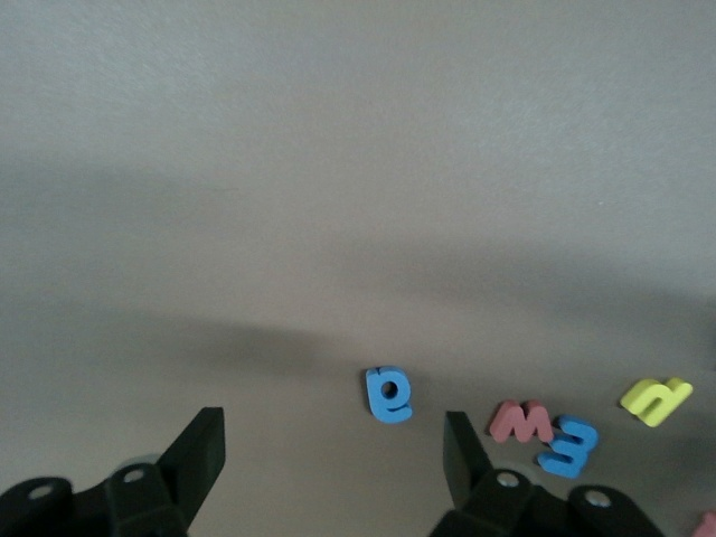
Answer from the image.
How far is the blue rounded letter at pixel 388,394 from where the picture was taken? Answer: From the viewpoint of this photo, the blue rounded letter at pixel 388,394 is 25.0cm away.
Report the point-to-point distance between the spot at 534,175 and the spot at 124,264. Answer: The segment joining the spot at 534,175 and the spot at 124,264 has a length of 21.9cm.
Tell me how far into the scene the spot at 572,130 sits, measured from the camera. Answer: The distance from the camera to the spot at 572,130 is 21.9cm.
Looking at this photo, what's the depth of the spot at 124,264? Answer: Along the camera's viewing axis, the spot at 124,264 is 22.7cm out.
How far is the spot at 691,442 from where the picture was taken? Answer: Seen from the camera, the spot at 691,442 lies at a depth of 27.0cm.
